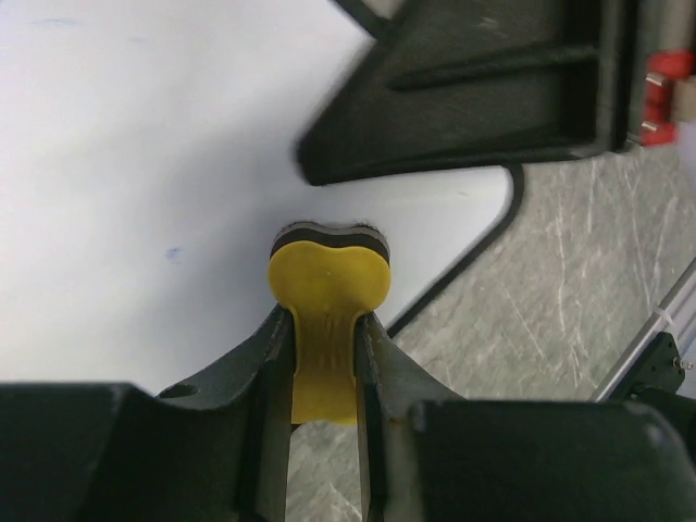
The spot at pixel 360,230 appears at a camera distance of 13 centimetres.
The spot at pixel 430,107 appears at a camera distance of 11 centimetres.
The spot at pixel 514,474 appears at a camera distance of 3 centimetres.
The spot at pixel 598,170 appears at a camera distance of 42 centimetres.
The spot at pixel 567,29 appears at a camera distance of 10 centimetres.
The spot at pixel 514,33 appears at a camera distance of 10 centimetres.
